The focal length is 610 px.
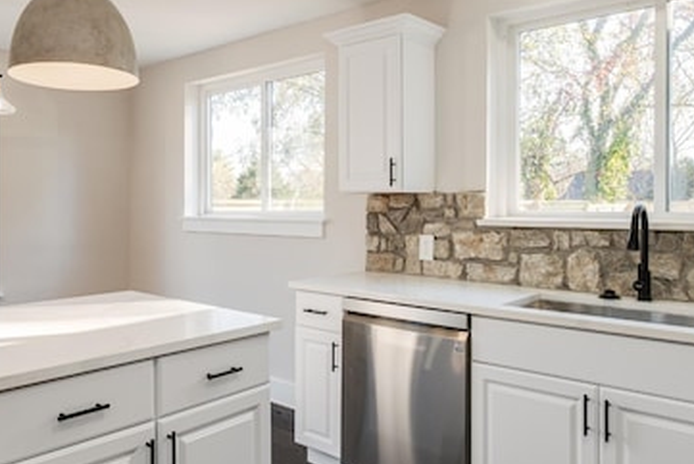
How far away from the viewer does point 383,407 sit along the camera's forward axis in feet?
8.78

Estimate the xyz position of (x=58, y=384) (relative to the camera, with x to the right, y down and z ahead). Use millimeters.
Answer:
(-729, 382, 1489)

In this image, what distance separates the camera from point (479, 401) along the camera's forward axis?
2.44 meters

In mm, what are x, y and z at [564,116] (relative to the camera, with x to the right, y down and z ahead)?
(1007, -546, 2958)

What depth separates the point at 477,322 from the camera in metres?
2.43

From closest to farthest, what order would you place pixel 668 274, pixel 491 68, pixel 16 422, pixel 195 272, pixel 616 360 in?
pixel 16 422
pixel 616 360
pixel 668 274
pixel 491 68
pixel 195 272

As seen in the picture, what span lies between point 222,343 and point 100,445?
47 centimetres

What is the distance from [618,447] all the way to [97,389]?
1679mm

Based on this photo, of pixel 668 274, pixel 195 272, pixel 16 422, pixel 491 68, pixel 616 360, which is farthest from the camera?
pixel 195 272

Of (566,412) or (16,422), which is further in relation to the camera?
(566,412)

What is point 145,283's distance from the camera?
4.91 m

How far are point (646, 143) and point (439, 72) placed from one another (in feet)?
3.34

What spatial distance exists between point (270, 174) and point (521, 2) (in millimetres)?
1908

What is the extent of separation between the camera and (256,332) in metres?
2.03

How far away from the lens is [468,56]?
3.07 meters

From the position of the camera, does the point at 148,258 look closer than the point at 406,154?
No

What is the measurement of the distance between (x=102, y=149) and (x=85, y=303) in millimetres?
2773

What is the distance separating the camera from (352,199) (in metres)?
3.53

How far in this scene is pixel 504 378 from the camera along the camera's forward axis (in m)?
2.38

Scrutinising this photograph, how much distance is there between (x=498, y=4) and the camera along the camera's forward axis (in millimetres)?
2959

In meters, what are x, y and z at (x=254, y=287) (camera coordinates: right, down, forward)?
(-0.63, 0.37, 4.07)

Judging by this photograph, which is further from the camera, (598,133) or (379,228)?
(379,228)

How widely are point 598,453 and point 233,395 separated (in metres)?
1.25
